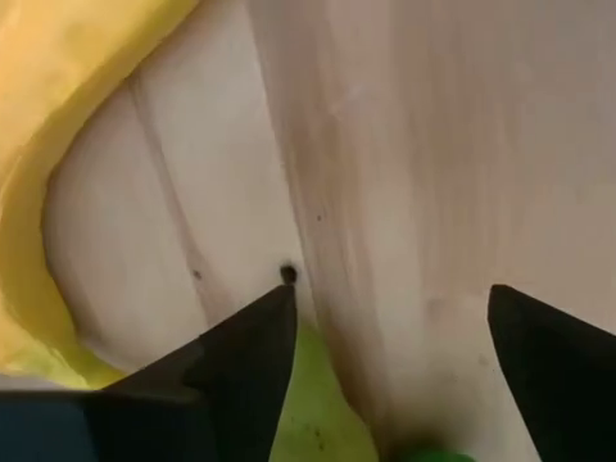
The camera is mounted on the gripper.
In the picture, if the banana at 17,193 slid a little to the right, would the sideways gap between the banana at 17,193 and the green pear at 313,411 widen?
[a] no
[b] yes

a

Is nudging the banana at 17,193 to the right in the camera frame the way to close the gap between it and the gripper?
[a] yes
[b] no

a

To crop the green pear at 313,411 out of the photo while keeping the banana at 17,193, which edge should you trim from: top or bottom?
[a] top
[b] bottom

b

